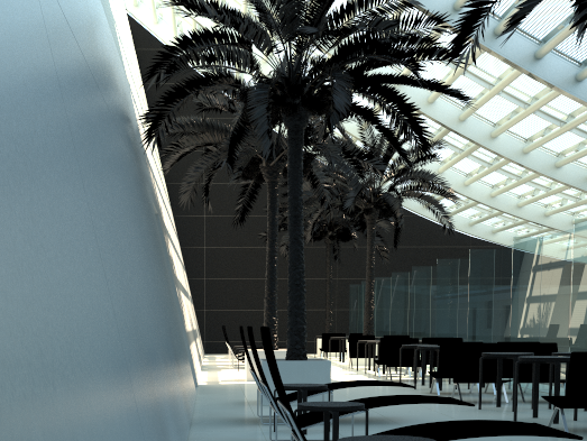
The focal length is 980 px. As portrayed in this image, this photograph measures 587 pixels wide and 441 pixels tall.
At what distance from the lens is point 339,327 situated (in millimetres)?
39419

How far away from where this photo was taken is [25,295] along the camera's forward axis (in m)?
2.74

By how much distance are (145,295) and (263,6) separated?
6429 mm

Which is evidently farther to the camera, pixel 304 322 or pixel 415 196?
pixel 415 196

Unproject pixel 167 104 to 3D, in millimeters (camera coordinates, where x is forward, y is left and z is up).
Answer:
(15586, 1925, 1704)

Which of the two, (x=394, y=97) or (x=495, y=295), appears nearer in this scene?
(x=394, y=97)

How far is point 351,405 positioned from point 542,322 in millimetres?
10027

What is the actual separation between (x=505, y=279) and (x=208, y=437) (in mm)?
10708

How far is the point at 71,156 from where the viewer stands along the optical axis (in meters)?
5.02

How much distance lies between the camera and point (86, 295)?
4.21 m

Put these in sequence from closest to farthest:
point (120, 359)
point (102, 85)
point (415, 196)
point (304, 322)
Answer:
point (120, 359) → point (102, 85) → point (304, 322) → point (415, 196)

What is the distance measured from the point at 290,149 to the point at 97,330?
1084 centimetres

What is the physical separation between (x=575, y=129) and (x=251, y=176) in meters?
8.36

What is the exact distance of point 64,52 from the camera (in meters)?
6.17

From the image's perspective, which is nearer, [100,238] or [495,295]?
[100,238]

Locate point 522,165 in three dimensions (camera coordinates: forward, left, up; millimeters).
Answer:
(27616, -6090, 1351)

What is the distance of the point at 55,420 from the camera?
8.85ft

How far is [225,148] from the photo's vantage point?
18.9 m

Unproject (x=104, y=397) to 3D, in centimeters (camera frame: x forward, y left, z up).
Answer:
(393, 77, -71)

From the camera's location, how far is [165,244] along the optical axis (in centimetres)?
1868

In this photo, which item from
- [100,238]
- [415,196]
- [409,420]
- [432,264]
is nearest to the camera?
[100,238]

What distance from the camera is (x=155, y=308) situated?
31.4 ft

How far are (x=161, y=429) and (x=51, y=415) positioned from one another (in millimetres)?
3982
